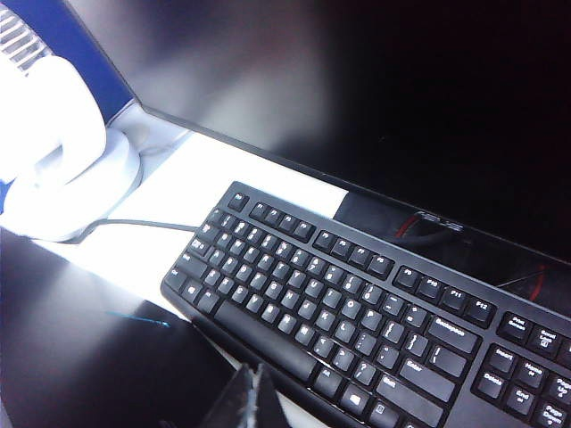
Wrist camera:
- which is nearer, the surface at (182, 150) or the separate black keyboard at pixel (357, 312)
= separate black keyboard at pixel (357, 312)
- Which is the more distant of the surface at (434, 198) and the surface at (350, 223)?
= surface at (350, 223)
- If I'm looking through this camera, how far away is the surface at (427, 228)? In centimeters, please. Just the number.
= 35.8
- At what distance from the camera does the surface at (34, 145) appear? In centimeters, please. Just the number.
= 49.1
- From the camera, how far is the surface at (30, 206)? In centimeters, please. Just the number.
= 58.9
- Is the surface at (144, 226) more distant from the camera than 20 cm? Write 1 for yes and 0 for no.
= 1
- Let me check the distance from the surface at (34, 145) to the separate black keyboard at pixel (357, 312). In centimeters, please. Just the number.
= 42.8
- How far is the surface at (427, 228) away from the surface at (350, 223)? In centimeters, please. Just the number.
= 8.1
